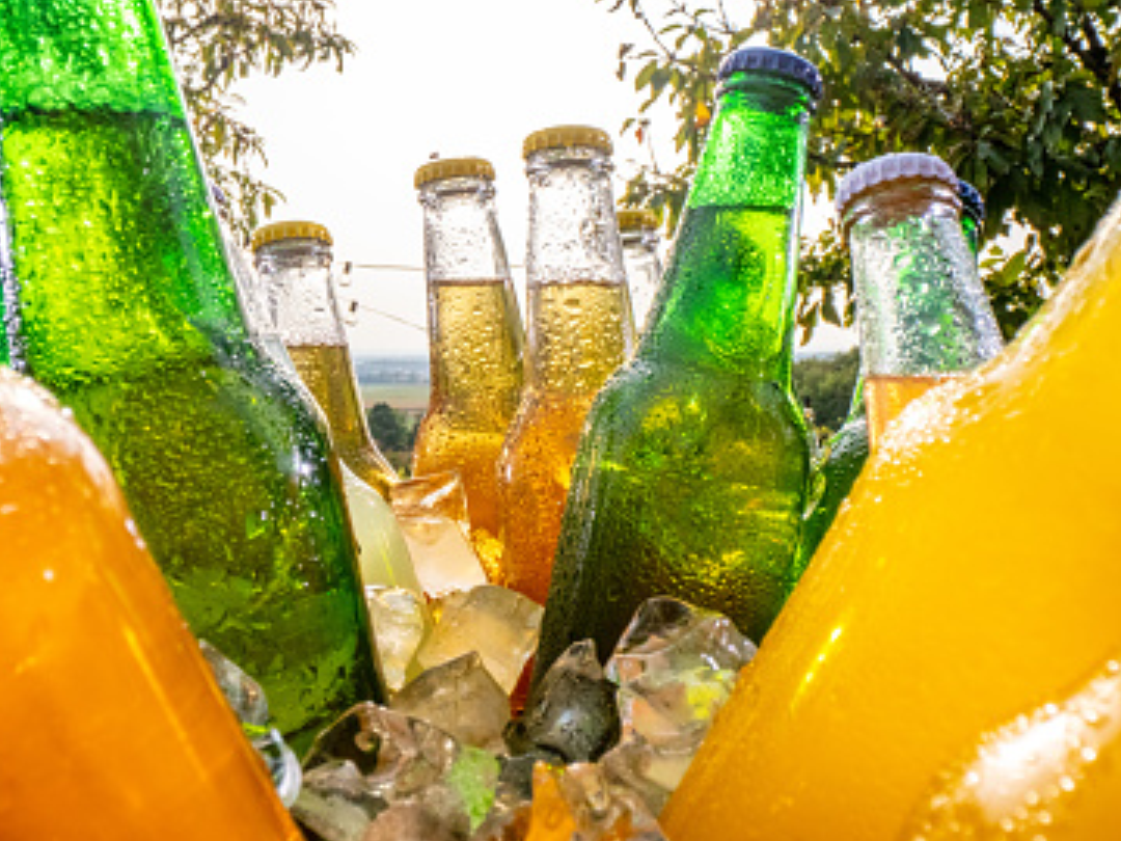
Prompt: For my depth test, please say which of the orange juice bottle seen at (558,344) and the glass bottle neck seen at (88,132) is the farther object.
Response: Looks like the orange juice bottle.

